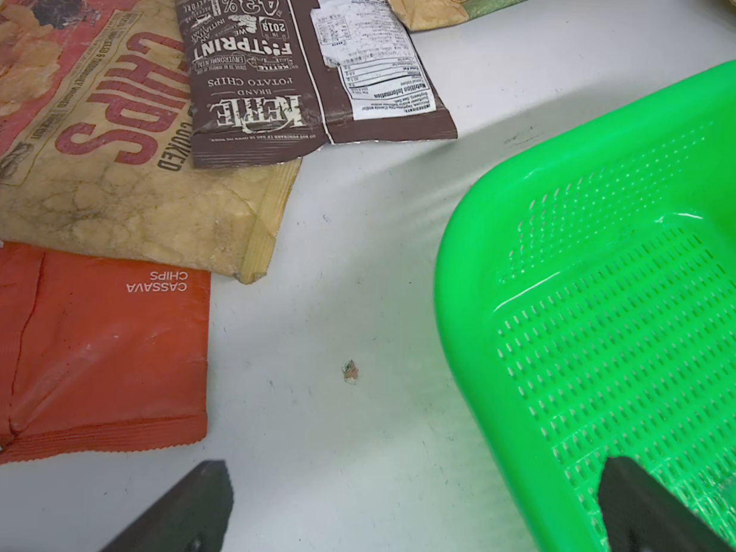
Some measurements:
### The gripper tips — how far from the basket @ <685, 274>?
Distance from the fingertips to the basket: 10.2 inches.

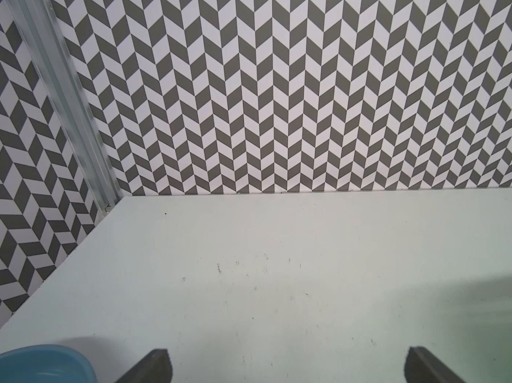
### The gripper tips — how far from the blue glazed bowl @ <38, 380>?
Distance from the fingertips to the blue glazed bowl: 9.6 inches.

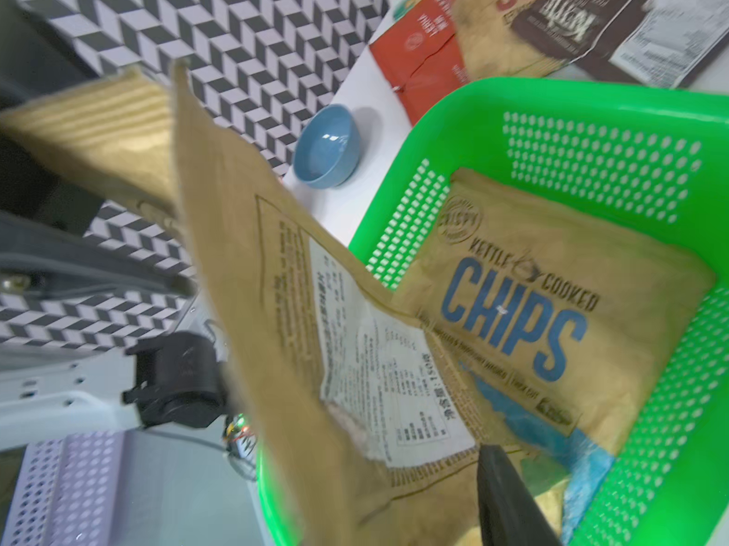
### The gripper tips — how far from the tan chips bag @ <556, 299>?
Distance from the fingertips to the tan chips bag @ <556, 299>: 7.0 inches.

